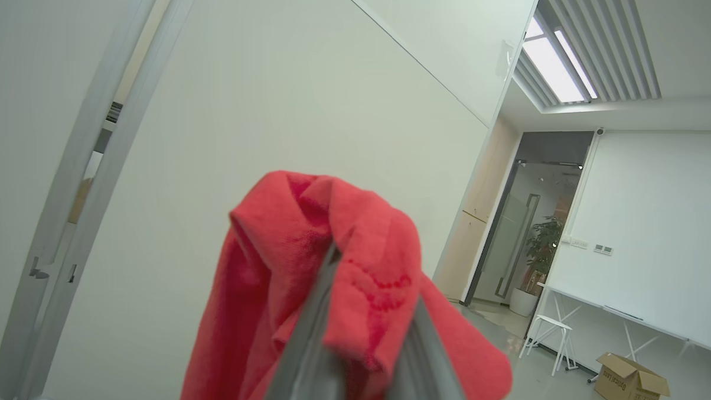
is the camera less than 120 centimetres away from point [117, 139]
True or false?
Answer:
True
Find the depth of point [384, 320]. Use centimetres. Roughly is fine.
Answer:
I'd estimate 6 centimetres.
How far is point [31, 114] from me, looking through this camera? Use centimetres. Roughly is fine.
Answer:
Roughly 43 centimetres.
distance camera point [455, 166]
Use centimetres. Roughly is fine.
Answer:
105 centimetres from the camera.
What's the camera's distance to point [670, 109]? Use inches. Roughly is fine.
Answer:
Maybe 99 inches.
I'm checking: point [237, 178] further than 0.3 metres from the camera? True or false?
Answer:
True
